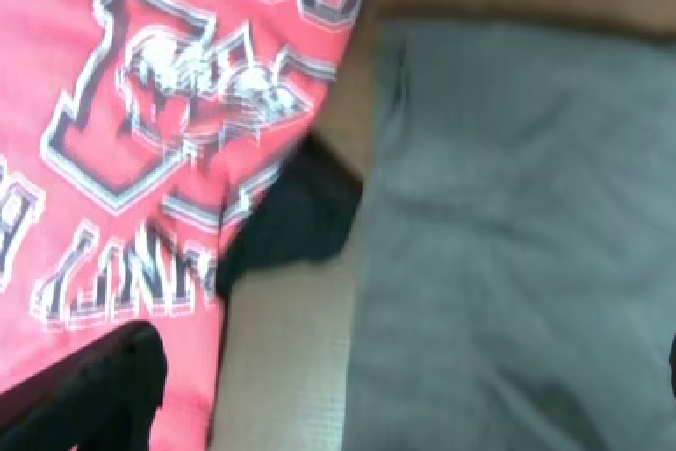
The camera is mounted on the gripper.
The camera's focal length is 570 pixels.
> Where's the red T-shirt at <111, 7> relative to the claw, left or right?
left
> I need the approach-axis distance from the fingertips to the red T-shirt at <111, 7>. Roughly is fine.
0.20 m
